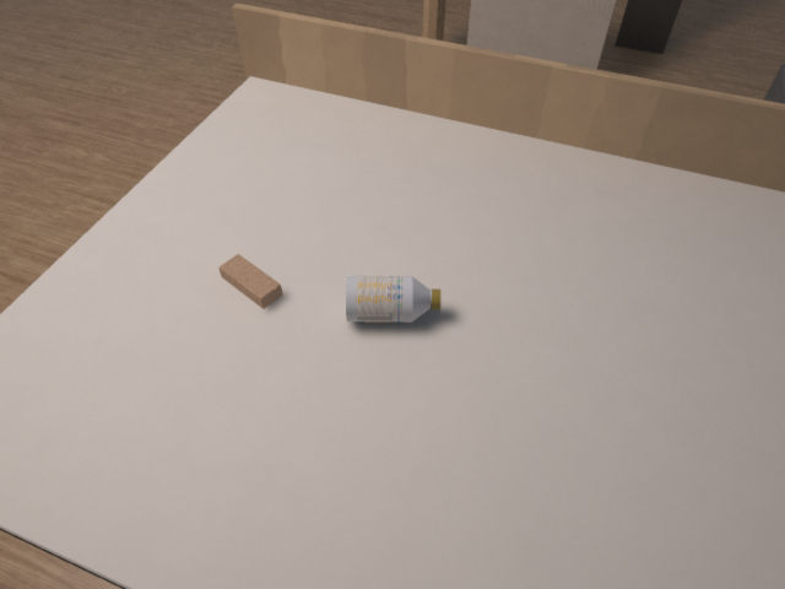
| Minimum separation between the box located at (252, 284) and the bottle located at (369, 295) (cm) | 10.2 centimetres |
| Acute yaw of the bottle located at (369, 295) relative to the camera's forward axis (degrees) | 90 deg |
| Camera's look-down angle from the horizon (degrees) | 50 deg |
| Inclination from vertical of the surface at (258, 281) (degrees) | 90 deg |
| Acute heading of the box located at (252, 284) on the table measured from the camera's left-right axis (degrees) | 41 deg |
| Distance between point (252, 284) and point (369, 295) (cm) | 18.9 centimetres |
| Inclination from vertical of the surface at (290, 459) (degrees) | 90 deg |
